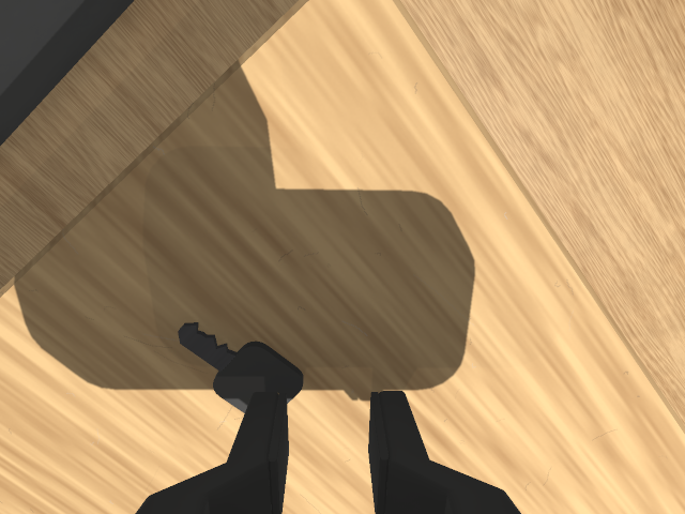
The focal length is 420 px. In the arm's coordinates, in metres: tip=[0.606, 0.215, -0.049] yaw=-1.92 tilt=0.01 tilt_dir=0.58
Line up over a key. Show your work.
Key: pixel (243, 367)
Where the gripper would land: (329, 388)
Gap right in the picture ≈ -0.028 m
Gap up in the picture ≈ 0.010 m
Picture right, in the arm's axes = (cos(yaw), sin(yaw)) = (cos(-1.92), sin(-1.92)) = (-0.342, -0.940)
Picture up, in the arm's axes = (-sin(yaw), cos(yaw)) = (0.940, -0.342)
Move = gap right × picture right + gap up × picture up = -0.028 × (-0.342, -0.940) + 0.010 × (0.940, -0.342) = (0.019, 0.023) m
New position = tip + move = (0.606, 0.215) + (0.019, 0.023) = (0.625, 0.238) m
Distance to move = √(0.019² + 0.023²) = 0.030 m
Lined up already (within 0.02 m)? 0.030 ≥ 0.02, so no
